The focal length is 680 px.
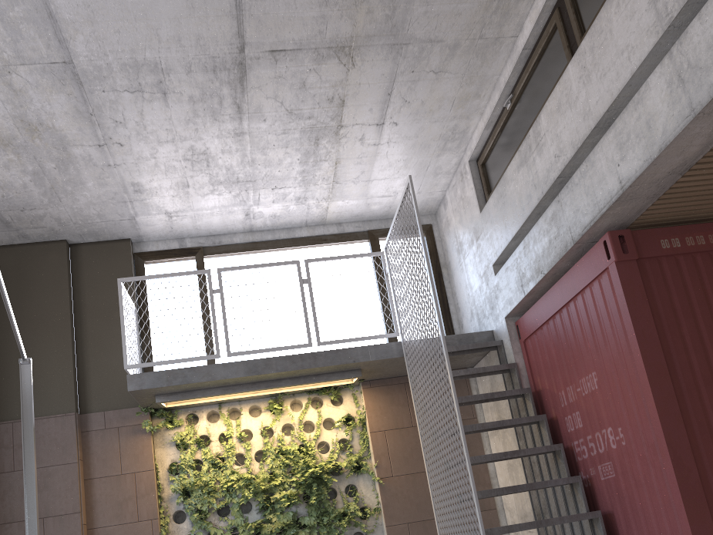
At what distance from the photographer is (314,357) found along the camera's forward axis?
6.58 meters

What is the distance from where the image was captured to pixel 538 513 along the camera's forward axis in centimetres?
612

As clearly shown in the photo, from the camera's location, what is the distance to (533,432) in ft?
20.1

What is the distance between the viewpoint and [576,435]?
218 inches

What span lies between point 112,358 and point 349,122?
139 inches

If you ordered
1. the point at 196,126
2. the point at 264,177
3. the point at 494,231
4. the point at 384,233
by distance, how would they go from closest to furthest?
the point at 196,126 → the point at 494,231 → the point at 264,177 → the point at 384,233

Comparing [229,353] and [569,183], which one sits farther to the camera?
[229,353]

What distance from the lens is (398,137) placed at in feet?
22.7

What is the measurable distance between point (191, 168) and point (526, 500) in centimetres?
461

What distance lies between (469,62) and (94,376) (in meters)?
4.85

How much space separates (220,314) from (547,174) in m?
3.98

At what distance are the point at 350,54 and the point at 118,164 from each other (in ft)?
8.00

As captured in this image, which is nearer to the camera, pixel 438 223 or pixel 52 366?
pixel 52 366

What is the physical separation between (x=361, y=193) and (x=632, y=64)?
3.84 metres

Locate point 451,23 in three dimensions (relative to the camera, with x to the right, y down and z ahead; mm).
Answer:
(736, -1874, 5607)

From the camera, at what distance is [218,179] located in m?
7.03

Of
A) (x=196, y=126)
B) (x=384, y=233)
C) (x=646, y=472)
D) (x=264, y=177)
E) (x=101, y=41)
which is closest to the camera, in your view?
(x=646, y=472)

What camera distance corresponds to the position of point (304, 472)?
7.00 meters

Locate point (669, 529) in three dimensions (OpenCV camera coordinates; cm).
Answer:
(209, 174, 434)

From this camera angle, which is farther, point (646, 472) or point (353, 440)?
point (353, 440)

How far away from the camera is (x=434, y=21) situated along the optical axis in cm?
556

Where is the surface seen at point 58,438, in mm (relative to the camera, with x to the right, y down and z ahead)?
(-3036, 1729, 6681)

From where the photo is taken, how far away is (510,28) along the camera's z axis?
5.77 m
